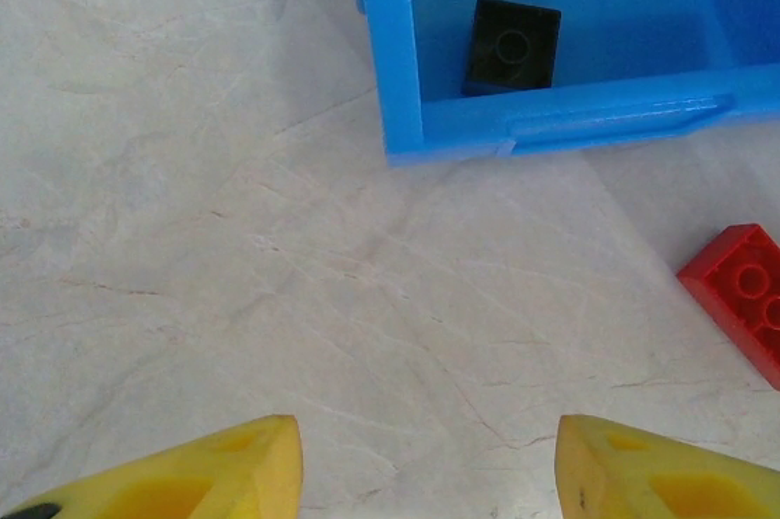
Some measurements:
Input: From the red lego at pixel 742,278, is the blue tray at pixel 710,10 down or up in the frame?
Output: up
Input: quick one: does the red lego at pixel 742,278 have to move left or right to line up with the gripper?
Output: left
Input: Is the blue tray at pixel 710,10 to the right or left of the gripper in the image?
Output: right
